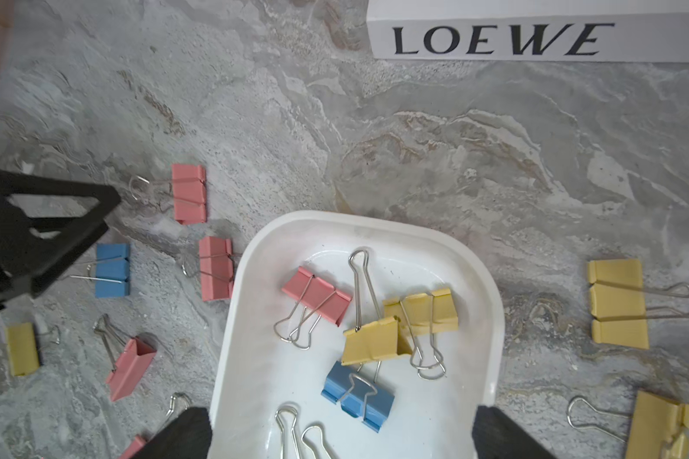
If you walked around to the far side and faced the camera, would the pink clip near [188, 176] be on your left or right relative to the yellow clip near [24, 358]?
Left.
Between the pink clip near [188, 176] and the yellow clip near [24, 358], which would min() with key set to pixel x return, the yellow clip near [24, 358] or the pink clip near [188, 176]?
The yellow clip.
The blue clip near [113, 253] would linger in the frame longest under a pan in which direction, left or right?
Left.
